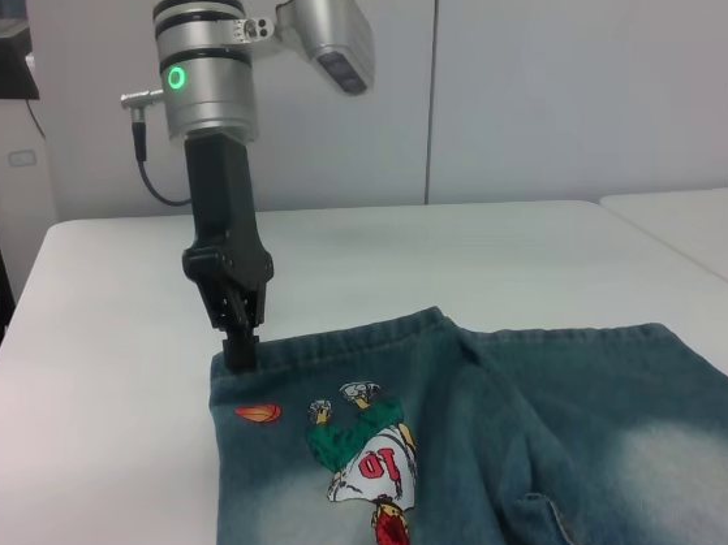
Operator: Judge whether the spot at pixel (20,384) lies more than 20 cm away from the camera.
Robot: Yes.
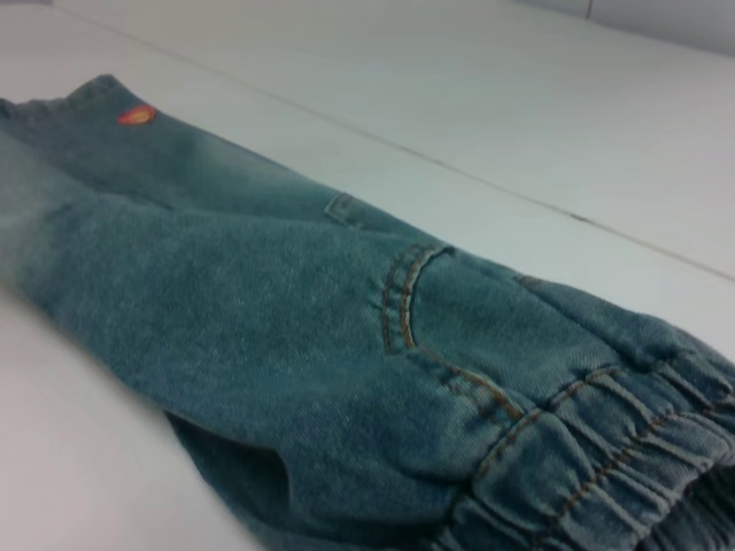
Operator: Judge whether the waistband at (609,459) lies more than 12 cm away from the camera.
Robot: Yes.
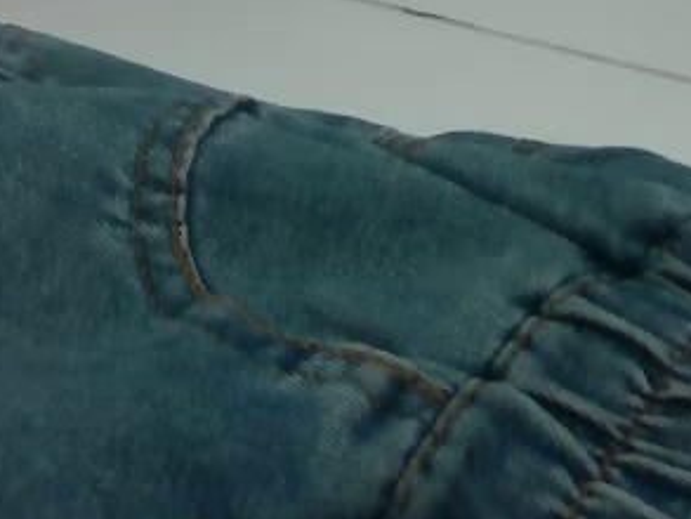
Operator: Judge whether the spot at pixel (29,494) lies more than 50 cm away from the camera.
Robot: No.
